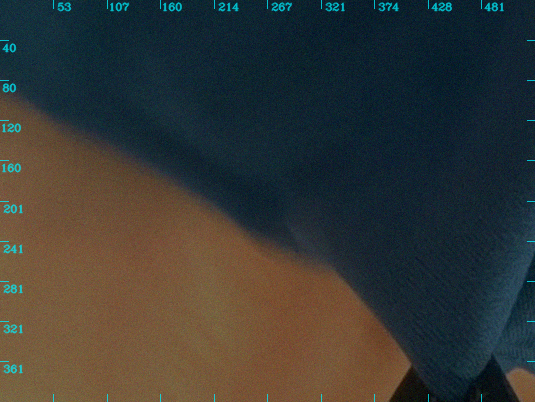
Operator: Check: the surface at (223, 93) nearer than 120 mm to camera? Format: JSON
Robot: {"answer": false}
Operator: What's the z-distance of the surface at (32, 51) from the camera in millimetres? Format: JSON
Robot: {"answer_mm": 207}
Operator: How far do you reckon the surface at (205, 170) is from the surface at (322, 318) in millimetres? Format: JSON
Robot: {"answer_mm": 72}
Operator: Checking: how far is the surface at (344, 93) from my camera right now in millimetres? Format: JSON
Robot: {"answer_mm": 207}
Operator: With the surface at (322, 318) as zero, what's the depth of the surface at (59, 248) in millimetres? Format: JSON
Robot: {"answer_mm": -38}
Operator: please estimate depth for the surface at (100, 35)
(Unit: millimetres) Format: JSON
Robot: {"answer_mm": 208}
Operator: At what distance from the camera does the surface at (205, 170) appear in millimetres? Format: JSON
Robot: {"answer_mm": 228}
